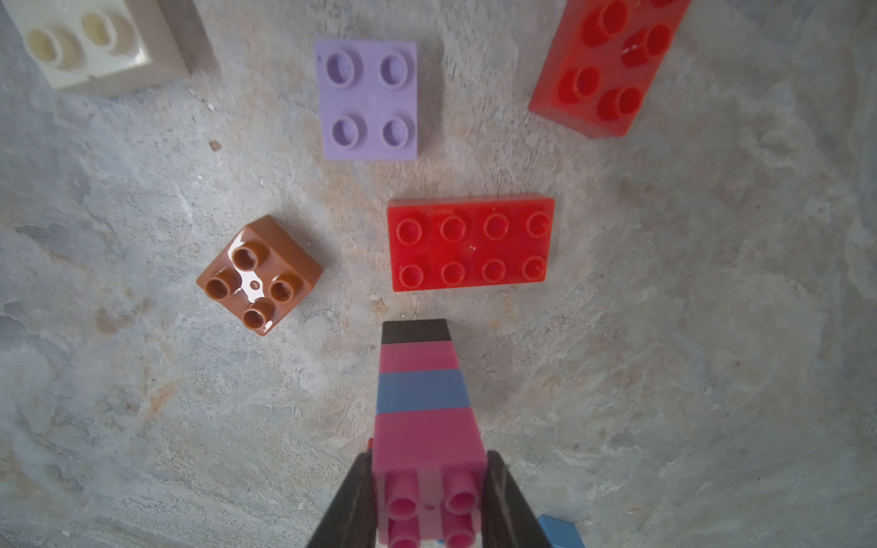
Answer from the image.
Q1. From end to end, how long is the red eight-stud oblong brick? I need it in millimeters. Leave out the unit.
A1. 56

Q2. How far should the jaws open to grab the red eight-stud oblong brick? I need it in millimeters. Leave out the unit.
A2. 29

Q3. Work out how far the red eight-stud oblong brick is from the camera's viewpoint. I need it in millimeters. Leave out the unit.
A3. 105

